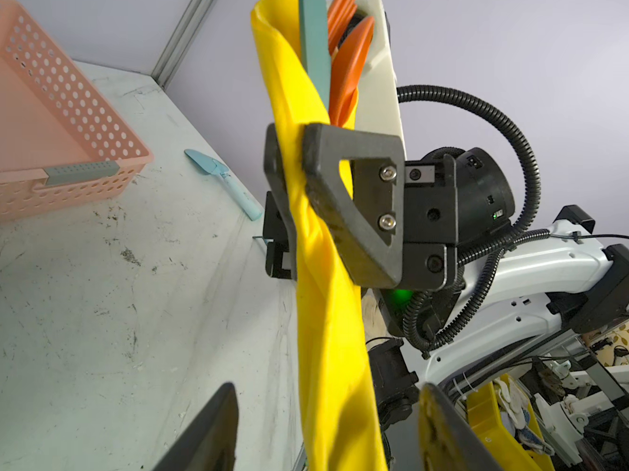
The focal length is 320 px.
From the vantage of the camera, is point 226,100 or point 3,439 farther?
point 226,100

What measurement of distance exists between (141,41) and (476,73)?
0.704 m

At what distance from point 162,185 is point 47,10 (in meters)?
0.319

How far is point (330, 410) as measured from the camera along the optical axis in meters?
0.098

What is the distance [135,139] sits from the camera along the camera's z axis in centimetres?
45.2

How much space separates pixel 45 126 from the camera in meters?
0.460

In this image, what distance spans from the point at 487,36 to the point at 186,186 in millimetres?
620

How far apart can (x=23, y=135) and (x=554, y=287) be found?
0.649m

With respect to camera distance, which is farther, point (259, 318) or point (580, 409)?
point (580, 409)

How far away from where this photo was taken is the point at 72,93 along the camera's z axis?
46.1 centimetres

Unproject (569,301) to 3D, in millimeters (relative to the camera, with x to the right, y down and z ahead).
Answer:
(274, 66, 331)

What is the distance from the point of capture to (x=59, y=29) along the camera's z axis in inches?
22.25

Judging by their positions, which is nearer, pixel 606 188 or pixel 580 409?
pixel 606 188

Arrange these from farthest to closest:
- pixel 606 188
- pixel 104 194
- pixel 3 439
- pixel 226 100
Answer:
pixel 226 100 → pixel 606 188 → pixel 104 194 → pixel 3 439

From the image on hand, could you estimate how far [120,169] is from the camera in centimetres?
40.0

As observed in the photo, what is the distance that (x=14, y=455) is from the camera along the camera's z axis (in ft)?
0.863

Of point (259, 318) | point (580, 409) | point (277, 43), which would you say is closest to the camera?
point (277, 43)

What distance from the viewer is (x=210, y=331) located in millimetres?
446

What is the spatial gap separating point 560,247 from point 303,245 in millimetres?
332

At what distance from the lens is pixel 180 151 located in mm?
653

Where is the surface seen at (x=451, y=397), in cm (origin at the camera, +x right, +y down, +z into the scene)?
(34.2, 37.6, 79.5)

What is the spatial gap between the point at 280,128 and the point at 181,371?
37.3cm

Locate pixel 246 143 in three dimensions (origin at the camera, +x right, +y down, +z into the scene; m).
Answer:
(-0.167, -0.214, 0.790)
